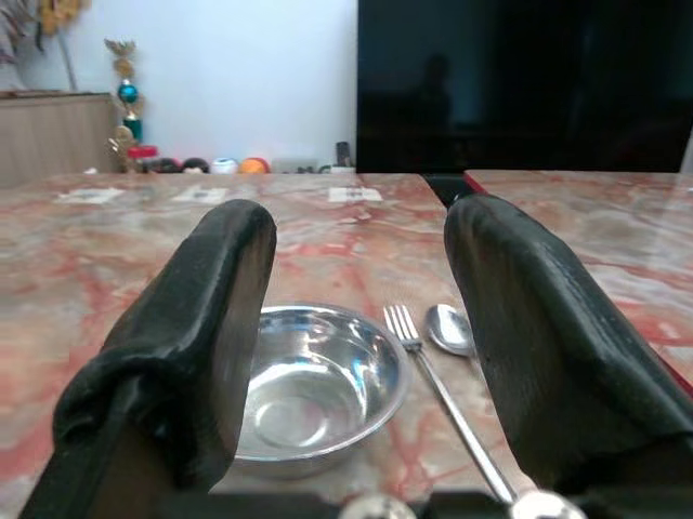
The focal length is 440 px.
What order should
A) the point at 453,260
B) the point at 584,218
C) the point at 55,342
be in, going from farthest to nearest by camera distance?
the point at 584,218
the point at 55,342
the point at 453,260

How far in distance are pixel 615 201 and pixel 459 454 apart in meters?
0.732

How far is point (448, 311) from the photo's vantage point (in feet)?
1.196

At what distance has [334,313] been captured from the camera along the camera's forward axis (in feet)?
1.023

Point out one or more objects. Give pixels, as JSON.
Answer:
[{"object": "dark panel", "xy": [520, 88]}]

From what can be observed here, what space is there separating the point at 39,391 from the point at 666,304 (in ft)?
1.757

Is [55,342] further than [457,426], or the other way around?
[55,342]

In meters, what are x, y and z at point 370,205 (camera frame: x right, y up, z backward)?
(0.050, 0.083, -0.793)

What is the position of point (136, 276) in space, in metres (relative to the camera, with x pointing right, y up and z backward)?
(-0.231, -0.028, -0.487)

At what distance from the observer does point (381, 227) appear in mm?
666

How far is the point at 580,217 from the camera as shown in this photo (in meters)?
0.692

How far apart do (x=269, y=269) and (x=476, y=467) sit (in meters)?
0.204

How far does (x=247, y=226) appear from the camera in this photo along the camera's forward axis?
0.268ft

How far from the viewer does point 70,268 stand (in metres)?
0.508

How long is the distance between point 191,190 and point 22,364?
0.647 meters

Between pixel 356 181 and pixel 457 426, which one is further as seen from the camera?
pixel 356 181

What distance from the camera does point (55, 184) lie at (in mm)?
1002

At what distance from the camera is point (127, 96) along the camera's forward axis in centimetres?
146.9
